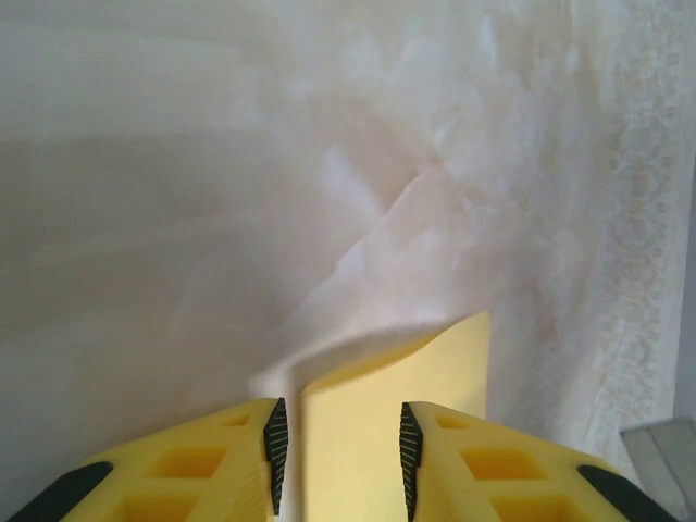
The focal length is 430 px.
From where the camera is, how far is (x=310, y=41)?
3.85 inches

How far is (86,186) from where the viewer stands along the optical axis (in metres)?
0.070

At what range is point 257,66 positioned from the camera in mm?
89

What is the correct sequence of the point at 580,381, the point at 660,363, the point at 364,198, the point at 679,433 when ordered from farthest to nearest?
the point at 660,363 > the point at 580,381 > the point at 679,433 > the point at 364,198

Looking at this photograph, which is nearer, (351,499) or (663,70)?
(351,499)

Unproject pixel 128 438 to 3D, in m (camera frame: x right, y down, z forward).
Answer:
(-0.040, 0.033, 0.079)

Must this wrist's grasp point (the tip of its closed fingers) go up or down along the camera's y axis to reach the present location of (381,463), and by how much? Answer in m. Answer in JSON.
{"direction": "down", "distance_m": 0.027}

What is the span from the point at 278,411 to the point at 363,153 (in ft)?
0.220

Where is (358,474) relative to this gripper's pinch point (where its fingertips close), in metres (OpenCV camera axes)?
(0.004, 0.027, 0.031)

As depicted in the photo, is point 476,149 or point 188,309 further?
point 476,149

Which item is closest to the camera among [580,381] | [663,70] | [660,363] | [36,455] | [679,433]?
[36,455]

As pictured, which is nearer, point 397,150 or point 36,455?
point 36,455

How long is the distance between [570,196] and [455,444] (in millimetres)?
187

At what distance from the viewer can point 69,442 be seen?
0.072 m

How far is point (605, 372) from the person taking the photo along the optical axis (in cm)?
29.5

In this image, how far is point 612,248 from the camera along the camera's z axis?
0.277 m

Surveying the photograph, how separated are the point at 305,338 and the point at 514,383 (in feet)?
0.423

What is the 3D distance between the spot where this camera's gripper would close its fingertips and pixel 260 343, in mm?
25

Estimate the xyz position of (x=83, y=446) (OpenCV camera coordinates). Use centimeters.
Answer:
(-4.5, 3.2, 7.4)

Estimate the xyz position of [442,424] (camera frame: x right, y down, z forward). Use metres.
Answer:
(0.019, 0.029, 0.078)

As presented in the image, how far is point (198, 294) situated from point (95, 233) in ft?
0.072

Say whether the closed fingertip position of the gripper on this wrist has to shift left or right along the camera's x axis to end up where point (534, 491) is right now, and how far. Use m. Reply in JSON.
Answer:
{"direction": "right", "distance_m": 0.026}

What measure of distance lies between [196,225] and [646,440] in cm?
15.8

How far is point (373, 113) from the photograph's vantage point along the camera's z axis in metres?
0.114

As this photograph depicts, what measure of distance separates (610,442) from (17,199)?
1.298ft

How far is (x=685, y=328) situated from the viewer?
517 mm

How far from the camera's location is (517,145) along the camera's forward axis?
0.171 meters
